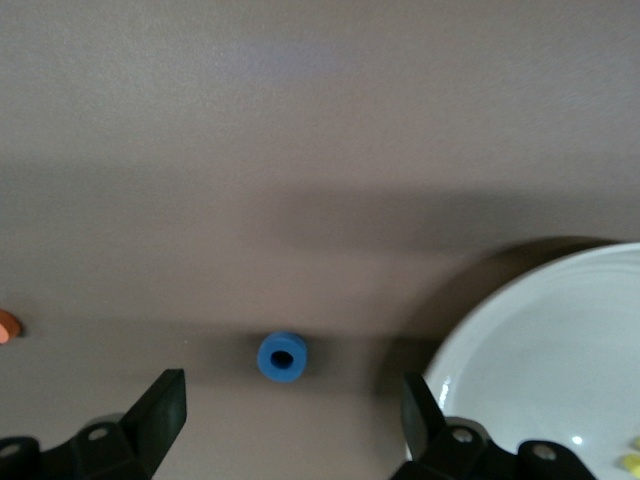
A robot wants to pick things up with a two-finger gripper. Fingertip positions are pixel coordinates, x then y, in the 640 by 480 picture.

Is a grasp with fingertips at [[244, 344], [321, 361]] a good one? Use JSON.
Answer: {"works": true}

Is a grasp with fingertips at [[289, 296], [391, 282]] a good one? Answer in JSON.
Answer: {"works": false, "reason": "misses"}

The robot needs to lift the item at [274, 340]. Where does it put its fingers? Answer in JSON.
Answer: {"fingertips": [[237, 346], [327, 360]]}

